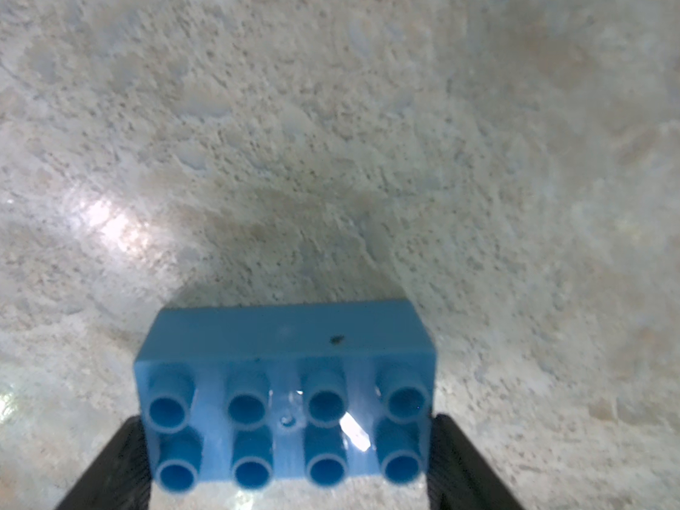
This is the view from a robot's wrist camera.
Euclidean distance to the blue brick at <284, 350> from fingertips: 2.3 cm
